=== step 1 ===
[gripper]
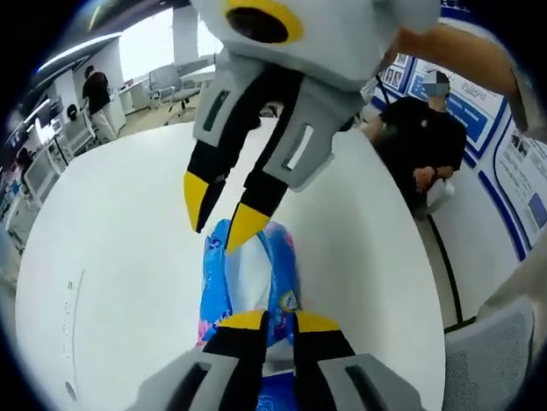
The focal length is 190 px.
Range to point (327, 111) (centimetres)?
8.3cm

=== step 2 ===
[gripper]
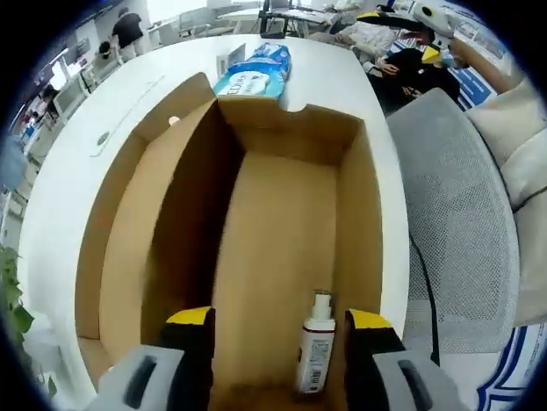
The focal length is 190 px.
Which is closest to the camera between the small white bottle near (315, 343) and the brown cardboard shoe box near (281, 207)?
The small white bottle

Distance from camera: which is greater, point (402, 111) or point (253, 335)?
Point (402, 111)

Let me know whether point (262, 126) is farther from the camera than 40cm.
No

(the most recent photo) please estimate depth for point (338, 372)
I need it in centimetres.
10.0cm

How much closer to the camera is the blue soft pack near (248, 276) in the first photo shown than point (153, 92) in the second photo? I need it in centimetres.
18.2cm

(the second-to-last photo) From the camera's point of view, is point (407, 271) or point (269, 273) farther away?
Point (407, 271)

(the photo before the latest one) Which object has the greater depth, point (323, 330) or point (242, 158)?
Point (242, 158)

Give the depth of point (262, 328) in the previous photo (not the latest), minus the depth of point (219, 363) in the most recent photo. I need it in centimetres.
-5.5cm

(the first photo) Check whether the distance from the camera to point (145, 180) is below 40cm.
Yes

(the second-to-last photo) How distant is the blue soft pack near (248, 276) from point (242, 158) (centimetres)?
24.6cm

